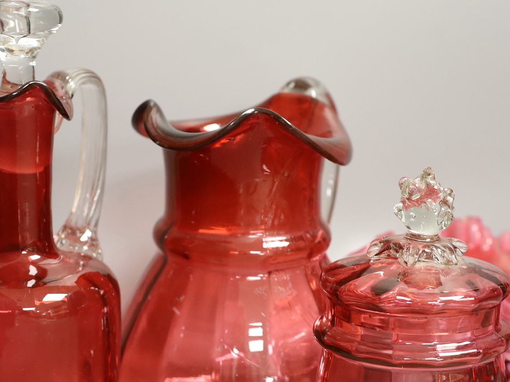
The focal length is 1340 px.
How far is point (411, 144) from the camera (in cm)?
87.4
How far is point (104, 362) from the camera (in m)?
0.650
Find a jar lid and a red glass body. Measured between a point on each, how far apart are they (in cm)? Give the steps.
Jar lid: at (416, 263), depth ≈ 60.3 cm
Red glass body: at (20, 345), depth ≈ 62.1 cm
Difference across the image ≈ 18.6 cm
Depth difference = 62.1 − 60.3 = 1.8 cm
Total distance = √(difference across the image² + depth difference²) = √(18.6² + 1.8²) = 18.7 cm
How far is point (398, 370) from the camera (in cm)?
59.8
